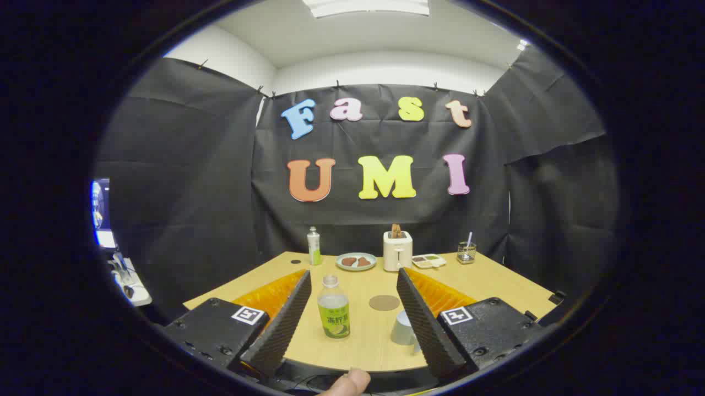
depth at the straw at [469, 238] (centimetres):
76
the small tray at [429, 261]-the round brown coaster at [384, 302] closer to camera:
round brown coaster
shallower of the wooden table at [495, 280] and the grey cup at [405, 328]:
grey cup
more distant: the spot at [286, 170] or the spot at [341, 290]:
spot at [286, 170]
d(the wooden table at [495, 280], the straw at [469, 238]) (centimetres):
34
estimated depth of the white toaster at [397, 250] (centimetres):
70
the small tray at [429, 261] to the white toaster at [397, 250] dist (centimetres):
21
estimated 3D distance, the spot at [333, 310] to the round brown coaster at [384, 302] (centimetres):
26
